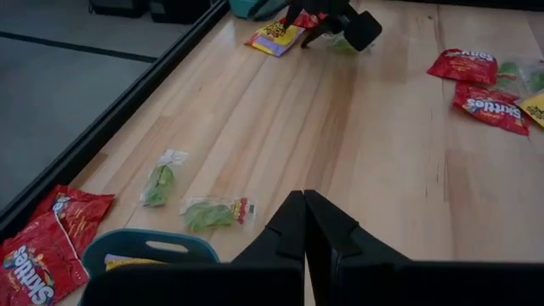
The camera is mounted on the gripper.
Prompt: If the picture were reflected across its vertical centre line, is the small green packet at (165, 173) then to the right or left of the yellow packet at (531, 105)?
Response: right

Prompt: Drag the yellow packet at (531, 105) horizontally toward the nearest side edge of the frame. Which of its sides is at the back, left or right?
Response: left

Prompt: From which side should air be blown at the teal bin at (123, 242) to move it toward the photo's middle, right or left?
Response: left

